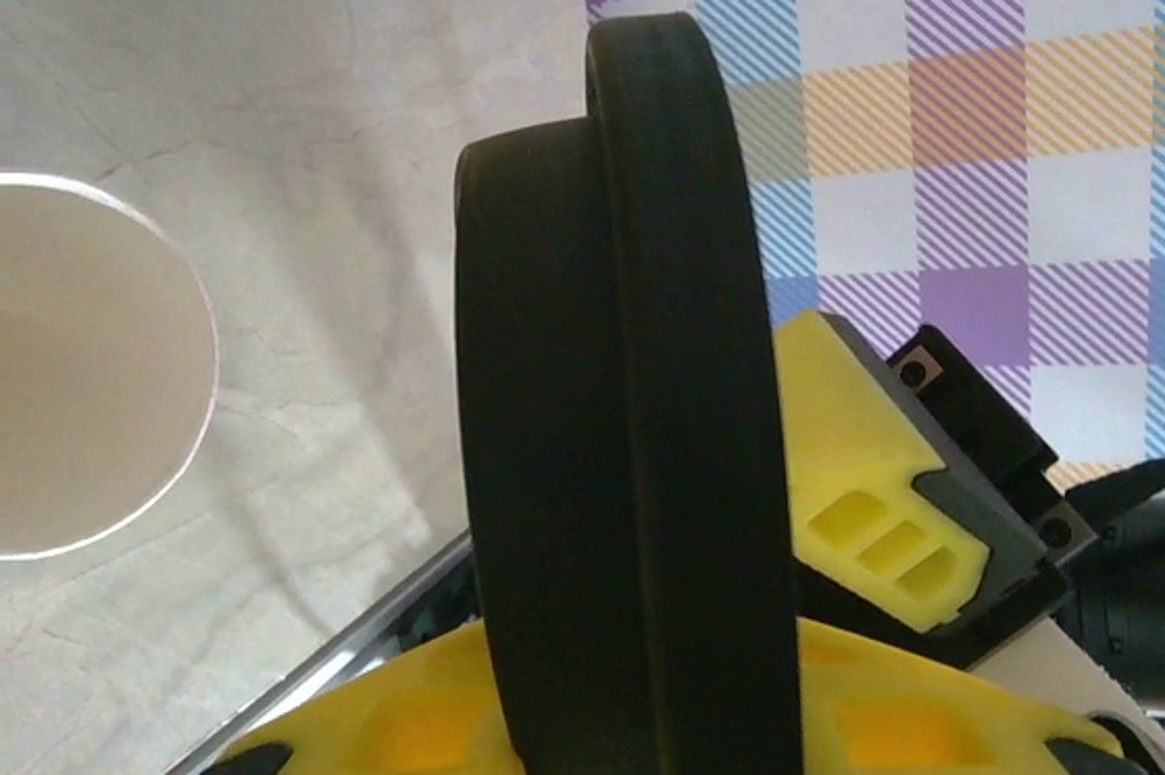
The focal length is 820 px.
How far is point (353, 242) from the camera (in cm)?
43.0
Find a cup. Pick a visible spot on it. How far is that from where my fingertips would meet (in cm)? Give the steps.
Where the fingertips would meet: pixel (662, 651), depth: about 9.3 cm
Cup: pixel (109, 338), depth: about 22.4 cm
Ahead = object depth - fingertip depth = 22.4 - 9.3 = 13.1 cm
Right of the fingertips: about -15.2 cm
Down from the fingertips: about -3.6 cm
Straight-line distance = sqrt(ahead^2 + right^2 + down^2) = sqrt(13.1^2 + (-15.2)^2 + (-3.6)^2) = 20.4 cm
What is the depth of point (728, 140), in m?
0.065
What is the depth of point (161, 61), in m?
0.330
